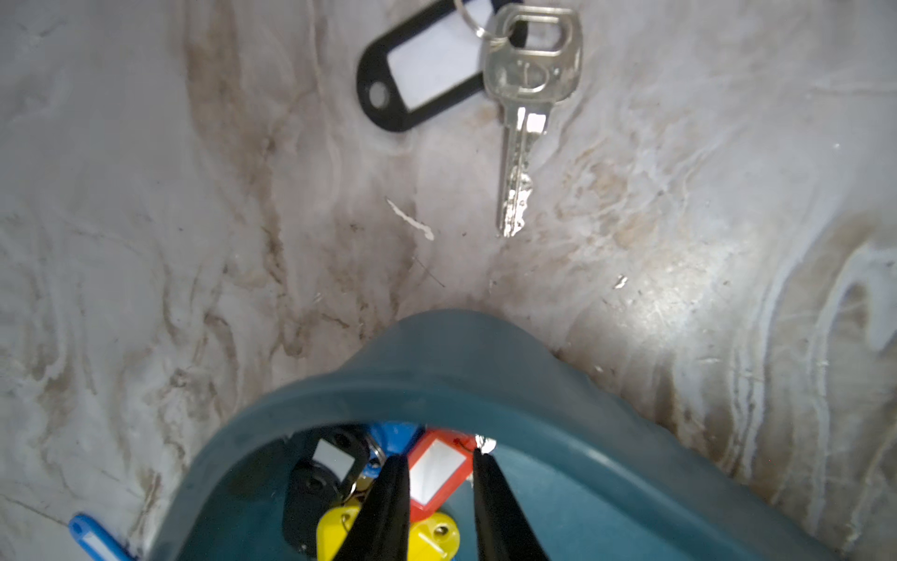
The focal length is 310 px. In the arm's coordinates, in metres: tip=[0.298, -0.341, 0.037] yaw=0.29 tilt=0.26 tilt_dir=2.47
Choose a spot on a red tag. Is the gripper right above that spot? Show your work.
Red tag: at (436, 473)
Going straight down, the gripper lands at: (451, 431)
Gap right in the picture ≈ -0.005 m
Gap up in the picture ≈ -0.017 m
Picture right, in the arm's axes = (cos(yaw), sin(yaw)) = (cos(0.29), sin(0.29)) = (0.958, 0.286)
Picture up, in the arm's axes = (-sin(yaw), cos(yaw)) = (-0.286, 0.958)
Move = gap right × picture right + gap up × picture up = -0.005 × (0.958, 0.286) + (-0.017) × (-0.286, 0.958) = (0.000, -0.018) m
New position = tip + move = (0.298, -0.341) + (0.000, -0.018) = (0.298, -0.359) m
Length of the move = √(0.000² + (-0.018)²) = 0.018 m
Lined up (within 0.02 m)? 0.018 < 0.02, so yes
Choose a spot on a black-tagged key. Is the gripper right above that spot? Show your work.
Black-tagged key: at (525, 73)
Going straight down, the gripper lands at: (451, 431)
Gap right in the picture ≈ 0.019 m
Gap up in the picture ≈ 0.104 m
Picture right, in the arm's axes = (cos(yaw), sin(yaw)) = (cos(0.29), sin(0.29)) = (0.958, 0.286)
Picture up, in the arm's axes = (-sin(yaw), cos(yaw)) = (-0.286, 0.958)
Move = gap right × picture right + gap up × picture up = 0.019 × (0.958, 0.286) + 0.104 × (-0.286, 0.958) = (-0.012, 0.105) m
New position = tip + move = (0.298, -0.341) + (-0.012, 0.105) = (0.286, -0.236) m
Length of the move = √((-0.012)² + 0.105²) = 0.106 m
Lined up (within 0.02 m)? 0.106 ≥ 0.02, so no
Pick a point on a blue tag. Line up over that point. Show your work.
Blue tag: at (92, 535)
Going straight down, the gripper lands at: (451, 431)
Gap right in the picture ≈ -0.205 m
Gap up in the picture ≈ -0.096 m
Picture right, in the arm's axes = (cos(yaw), sin(yaw)) = (cos(0.29), sin(0.29)) = (0.958, 0.286)
Picture up, in the arm's axes = (-sin(yaw), cos(yaw)) = (-0.286, 0.958)
Move = gap right × picture right + gap up × picture up = -0.205 × (0.958, 0.286) + (-0.096) × (-0.286, 0.958) = (-0.169, -0.151) m
New position = tip + move = (0.298, -0.341) + (-0.169, -0.151) = (0.129, -0.492) m
Length of the move = √((-0.169)² + (-0.151)²) = 0.227 m
Lined up already (within 0.02 m)? 0.227 ≥ 0.02, so no
